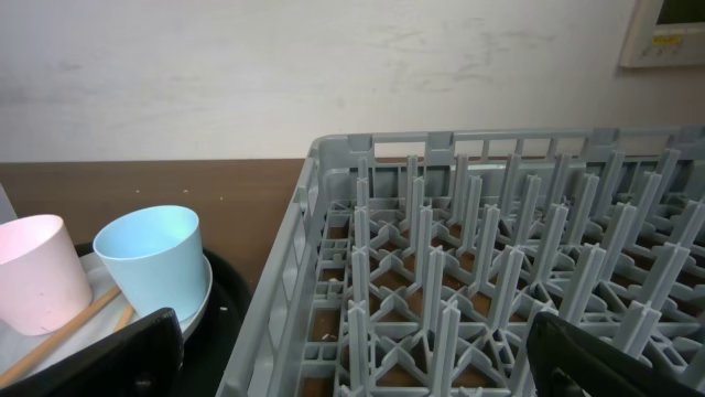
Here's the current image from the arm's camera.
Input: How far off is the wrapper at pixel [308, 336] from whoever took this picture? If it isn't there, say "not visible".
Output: not visible
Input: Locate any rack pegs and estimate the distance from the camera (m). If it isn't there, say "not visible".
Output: [507, 281], 0.261 metres
